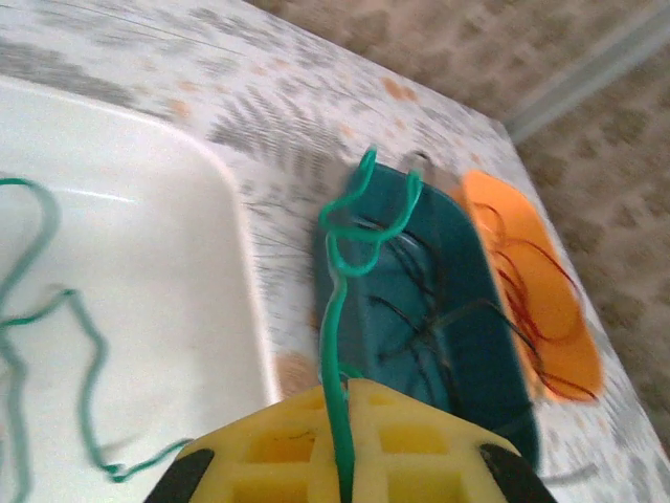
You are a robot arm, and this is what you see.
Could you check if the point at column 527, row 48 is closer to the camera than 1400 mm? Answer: Yep
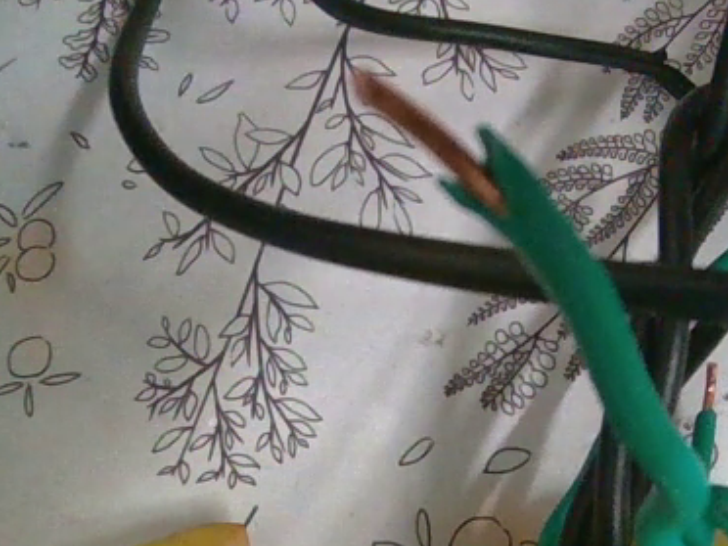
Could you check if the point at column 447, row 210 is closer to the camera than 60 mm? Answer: Nope
